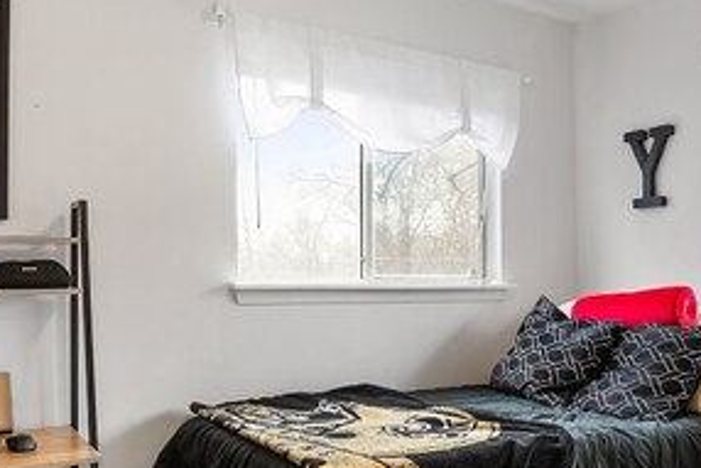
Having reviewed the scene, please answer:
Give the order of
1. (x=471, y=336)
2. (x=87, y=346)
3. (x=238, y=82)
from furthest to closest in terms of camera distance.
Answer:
(x=471, y=336)
(x=238, y=82)
(x=87, y=346)

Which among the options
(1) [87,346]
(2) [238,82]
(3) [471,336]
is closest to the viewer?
(1) [87,346]

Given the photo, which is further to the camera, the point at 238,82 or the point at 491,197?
the point at 491,197

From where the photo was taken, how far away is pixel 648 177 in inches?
132

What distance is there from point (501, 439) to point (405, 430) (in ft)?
1.07

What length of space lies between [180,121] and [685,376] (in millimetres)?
1982

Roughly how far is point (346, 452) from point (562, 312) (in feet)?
5.43

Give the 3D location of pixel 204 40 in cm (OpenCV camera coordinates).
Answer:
(-50, -68, 286)

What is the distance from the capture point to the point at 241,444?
221 centimetres

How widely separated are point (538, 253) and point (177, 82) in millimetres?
1825

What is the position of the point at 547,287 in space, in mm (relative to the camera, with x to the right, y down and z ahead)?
(967, 265, 3669)

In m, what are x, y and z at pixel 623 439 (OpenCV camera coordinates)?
(0.85, 0.64, 2.27)

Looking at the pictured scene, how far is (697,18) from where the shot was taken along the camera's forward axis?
10.6ft

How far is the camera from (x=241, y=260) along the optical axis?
294 cm

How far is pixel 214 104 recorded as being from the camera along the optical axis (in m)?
2.87

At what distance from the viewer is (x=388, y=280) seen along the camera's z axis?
10.6 ft

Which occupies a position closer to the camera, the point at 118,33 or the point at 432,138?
the point at 118,33

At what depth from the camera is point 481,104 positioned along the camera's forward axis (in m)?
3.42

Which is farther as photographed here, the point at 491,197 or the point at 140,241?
the point at 491,197

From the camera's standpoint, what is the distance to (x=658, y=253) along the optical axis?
333 centimetres

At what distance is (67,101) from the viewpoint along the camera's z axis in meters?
2.63

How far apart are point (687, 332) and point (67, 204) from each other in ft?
7.14

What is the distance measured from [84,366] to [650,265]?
236cm
